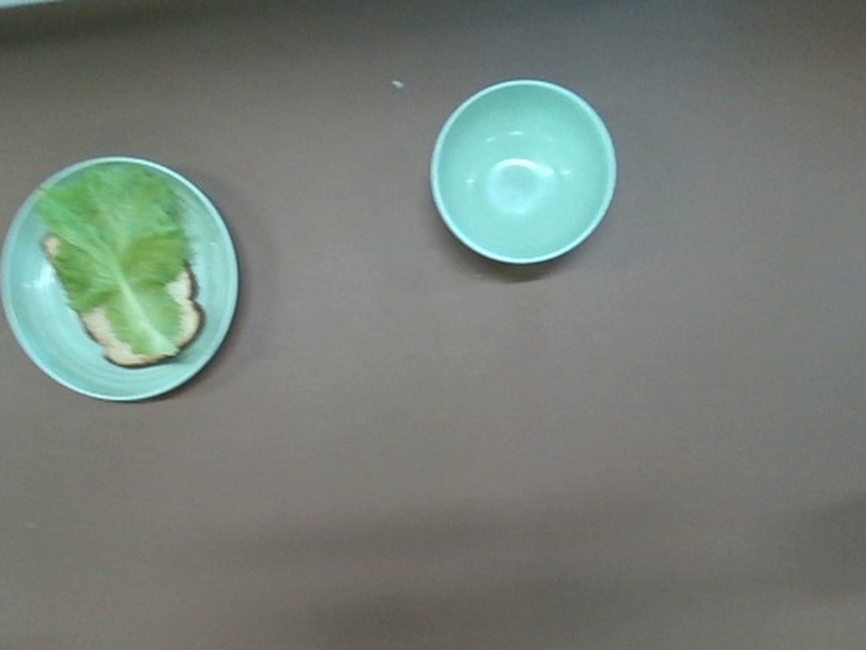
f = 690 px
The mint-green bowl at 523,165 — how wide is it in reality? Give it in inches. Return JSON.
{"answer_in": 5.4}
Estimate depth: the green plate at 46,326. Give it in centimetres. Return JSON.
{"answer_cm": 58.4}
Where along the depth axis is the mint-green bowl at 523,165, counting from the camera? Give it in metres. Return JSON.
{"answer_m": 0.543}
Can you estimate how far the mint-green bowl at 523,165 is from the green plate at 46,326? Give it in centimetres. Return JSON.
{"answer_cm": 41.9}
